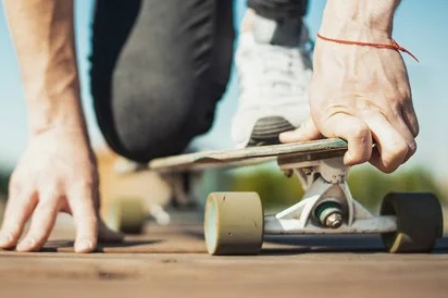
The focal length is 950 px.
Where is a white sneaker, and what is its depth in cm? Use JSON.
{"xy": [270, 89], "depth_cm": 106.3}
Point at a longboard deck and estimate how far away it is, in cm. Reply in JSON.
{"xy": [253, 156], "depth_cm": 95.0}
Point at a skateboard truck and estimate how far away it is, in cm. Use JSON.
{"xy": [321, 213], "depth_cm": 95.3}
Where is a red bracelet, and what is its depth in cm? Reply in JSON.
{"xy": [371, 45], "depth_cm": 89.1}
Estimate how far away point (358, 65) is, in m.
0.883
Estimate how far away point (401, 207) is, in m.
0.966
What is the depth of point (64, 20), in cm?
110.9
